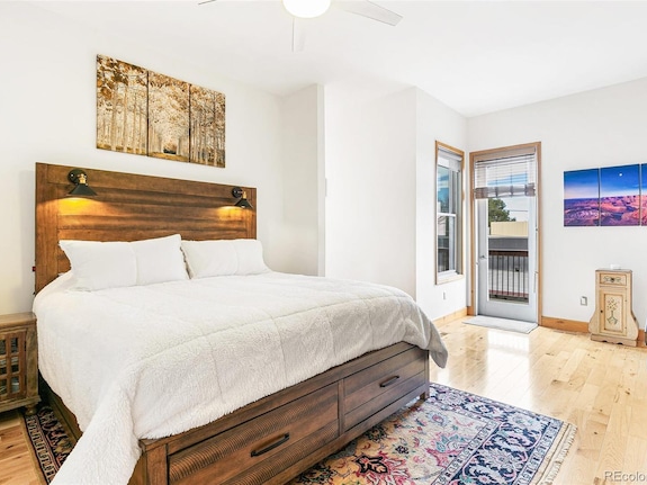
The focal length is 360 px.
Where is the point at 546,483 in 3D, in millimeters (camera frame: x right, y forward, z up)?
(1046, 1706, -1131)

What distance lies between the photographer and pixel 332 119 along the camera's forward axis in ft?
16.6

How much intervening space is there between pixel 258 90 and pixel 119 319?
3.29 metres

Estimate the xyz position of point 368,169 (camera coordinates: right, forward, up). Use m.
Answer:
(0.60, 4.78, 0.97)

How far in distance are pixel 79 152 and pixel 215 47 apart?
57.8 inches

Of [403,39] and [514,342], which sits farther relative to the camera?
[514,342]

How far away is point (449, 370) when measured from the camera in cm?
313

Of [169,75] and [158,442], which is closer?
[158,442]

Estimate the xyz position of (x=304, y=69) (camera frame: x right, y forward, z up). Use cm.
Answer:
(-20, 364, 176)

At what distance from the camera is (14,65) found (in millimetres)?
2521

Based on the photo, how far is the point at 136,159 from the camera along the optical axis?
10.3 ft

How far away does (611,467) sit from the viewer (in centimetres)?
182

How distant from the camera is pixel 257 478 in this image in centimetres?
148

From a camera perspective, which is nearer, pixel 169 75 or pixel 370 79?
pixel 169 75

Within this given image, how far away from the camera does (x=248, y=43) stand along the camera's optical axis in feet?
10.2

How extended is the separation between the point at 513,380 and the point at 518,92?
10.9ft

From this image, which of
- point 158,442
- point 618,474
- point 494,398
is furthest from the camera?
point 494,398

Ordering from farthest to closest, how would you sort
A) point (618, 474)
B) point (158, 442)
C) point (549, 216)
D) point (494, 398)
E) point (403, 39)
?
point (549, 216) > point (403, 39) > point (494, 398) > point (618, 474) > point (158, 442)

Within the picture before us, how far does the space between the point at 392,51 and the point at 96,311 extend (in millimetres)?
3152

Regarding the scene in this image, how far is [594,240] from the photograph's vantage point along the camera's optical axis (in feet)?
14.0

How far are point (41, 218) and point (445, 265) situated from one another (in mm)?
4408

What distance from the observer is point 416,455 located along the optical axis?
1.92m

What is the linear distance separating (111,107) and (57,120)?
1.37 feet
